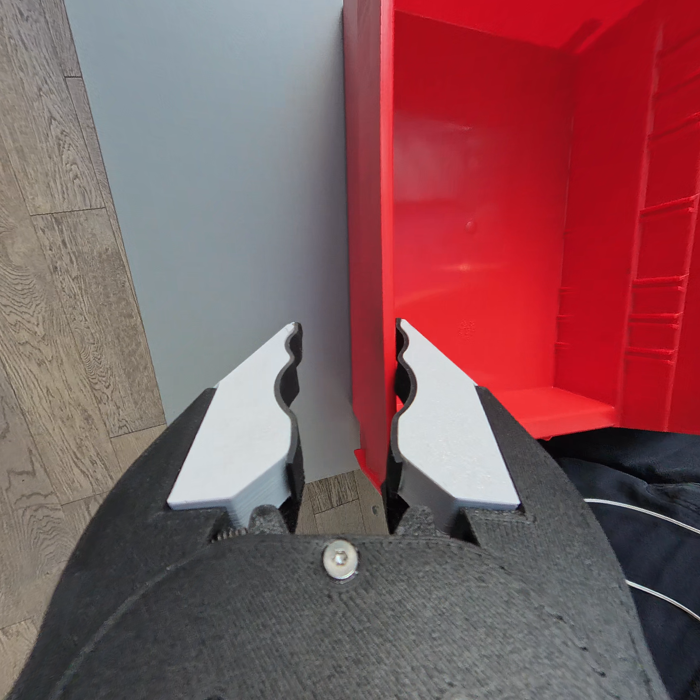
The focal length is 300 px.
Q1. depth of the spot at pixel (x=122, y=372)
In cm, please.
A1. 83.2 cm.

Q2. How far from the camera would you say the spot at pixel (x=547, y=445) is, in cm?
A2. 43.1 cm.

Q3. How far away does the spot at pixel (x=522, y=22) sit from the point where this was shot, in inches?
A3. 7.8 in.

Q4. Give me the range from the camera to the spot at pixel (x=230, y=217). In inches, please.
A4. 7.2 in.

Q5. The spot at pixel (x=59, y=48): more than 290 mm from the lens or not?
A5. Yes.

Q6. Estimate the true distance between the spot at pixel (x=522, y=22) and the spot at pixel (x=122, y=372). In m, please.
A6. 1.019 m.

